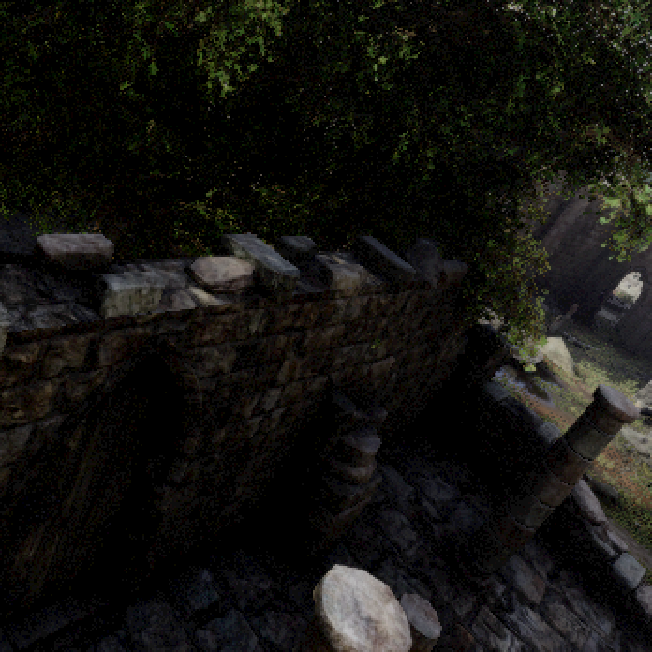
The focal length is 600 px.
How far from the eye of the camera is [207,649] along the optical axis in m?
7.93

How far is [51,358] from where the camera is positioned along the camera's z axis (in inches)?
162

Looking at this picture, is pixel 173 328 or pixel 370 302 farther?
pixel 370 302

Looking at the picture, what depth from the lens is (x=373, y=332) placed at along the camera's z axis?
27.6 feet

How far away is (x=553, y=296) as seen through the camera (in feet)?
133

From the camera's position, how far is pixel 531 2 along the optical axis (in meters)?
5.70

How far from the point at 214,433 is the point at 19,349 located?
3179 millimetres

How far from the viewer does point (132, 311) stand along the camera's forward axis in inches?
176

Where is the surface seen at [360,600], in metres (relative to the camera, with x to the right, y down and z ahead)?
(0.17, 1.67, 4.24)

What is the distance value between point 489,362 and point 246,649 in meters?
7.43

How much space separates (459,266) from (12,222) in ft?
40.9

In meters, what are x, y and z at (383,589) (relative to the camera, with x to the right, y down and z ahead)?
(0.32, 1.66, 4.41)

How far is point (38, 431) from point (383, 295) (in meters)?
4.62

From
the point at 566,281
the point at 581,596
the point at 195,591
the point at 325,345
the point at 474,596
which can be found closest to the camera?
the point at 325,345

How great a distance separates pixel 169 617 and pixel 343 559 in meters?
3.25

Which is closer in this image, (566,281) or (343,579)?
(343,579)

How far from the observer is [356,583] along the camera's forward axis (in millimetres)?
4333

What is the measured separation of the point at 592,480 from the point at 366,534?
12202 mm

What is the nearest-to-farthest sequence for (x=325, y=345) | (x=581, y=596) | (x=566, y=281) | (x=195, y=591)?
1. (x=325, y=345)
2. (x=195, y=591)
3. (x=581, y=596)
4. (x=566, y=281)

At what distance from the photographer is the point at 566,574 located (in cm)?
1298

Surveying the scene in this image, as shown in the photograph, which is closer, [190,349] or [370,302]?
[190,349]

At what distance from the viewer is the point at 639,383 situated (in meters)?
31.2

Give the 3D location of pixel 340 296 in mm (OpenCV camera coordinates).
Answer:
(124, -375, 7006)
